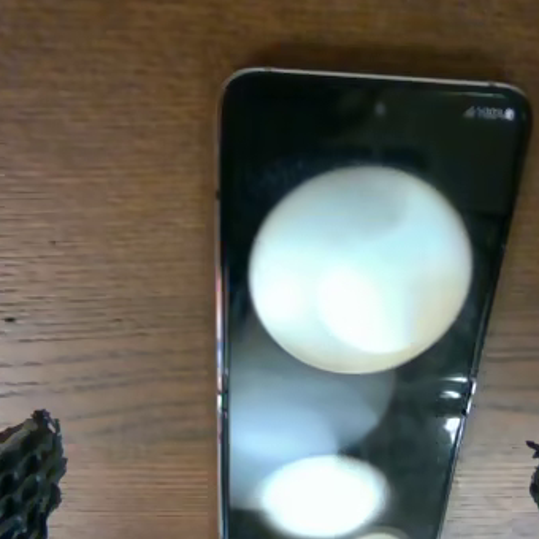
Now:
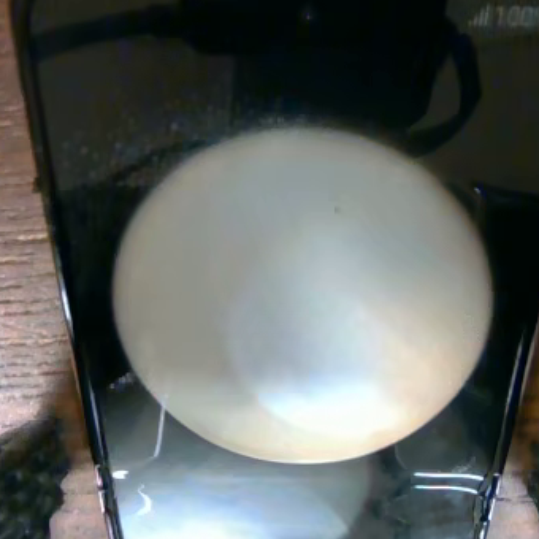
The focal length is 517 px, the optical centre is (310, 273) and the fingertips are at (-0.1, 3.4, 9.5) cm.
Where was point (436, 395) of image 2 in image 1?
[437, 326]
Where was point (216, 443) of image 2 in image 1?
[300, 359]
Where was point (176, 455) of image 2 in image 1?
[274, 369]
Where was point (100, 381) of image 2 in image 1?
[237, 319]
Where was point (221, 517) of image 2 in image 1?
[297, 411]
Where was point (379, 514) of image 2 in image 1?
[398, 410]
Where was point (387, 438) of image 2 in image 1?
[406, 356]
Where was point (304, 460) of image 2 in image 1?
[353, 371]
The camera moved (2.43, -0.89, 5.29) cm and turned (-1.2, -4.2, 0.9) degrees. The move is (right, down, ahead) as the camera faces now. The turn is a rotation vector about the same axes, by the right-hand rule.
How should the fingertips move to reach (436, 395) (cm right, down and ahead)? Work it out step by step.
Match in image 1: (437, 326)
Lens distortion: small
Without the rotation = (437, 326) rotated by (1.2, 4.2, -0.9) degrees = (478, 314)
Shift in y = 314 − 395 = -81 px
Pixels from centre = 314 − 273 = 41 px
Depth = (focal length × move down − pixels from centre × move ahead) ÷ shift = (517 × (-0.89) − 41 × 5.29) ÷ (-81) = (-460.13 − 216.89) ÷ (-81) = -677.02 ÷ (-81) = 8.4 cm
Right of the camera = (x − centre x) × depth ÷ focal length = (436 − 310) × 8.4 ÷ 517 = 2.0 cm
Down from the camera = (y − centre y) × depth ÷ focal length = (395 − 273) × 8.4 ÷ 517 = 2.0 cm
Offset = (right, down, depth) − fingertips = (2.0, 2.0, 8.4) − (-0.1, 3.4, 9.5) = (2.1, -1.4, -1.1) cm
Is that point where the fingertips would close? maybe
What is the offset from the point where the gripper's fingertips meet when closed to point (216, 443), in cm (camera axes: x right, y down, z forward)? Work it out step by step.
Match in image 1: (300, 359)
Lens distortion: small
Without the rotation = (300, 359) rotated by (1.2, 4.2, -0.9) degrees = (339, 348)
Shift in x = 339 − 216 = 123 px
Pixels from centre = 339 − 310 = 29 px
Depth = (focal length × move right − pixels from centre × move ahead) ÷ shift = (517 × 2.43 − 29 × 5.29) ÷ 123 = (1256.31 − 153.41) ÷ 123 = 1102.9 ÷ 123 = 9.0 cm
Right of the camera = (x − centre x) × depth ÷ focal length = (216 − 310) × 9.0 ÷ 517 = -1.6 cm
Down from the camera = (y − centre y) × depth ÷ focal length = (443 − 273) × 9.0 ÷ 517 = 3.0 cm
Offset = (right, down, depth) − fingertips = (-1.6, 3.0, 9.0) − (-0.1, 3.4, 9.5) = (-1.5, -0.4, -0.5) cm
Is that point where the fingertips would close? yes
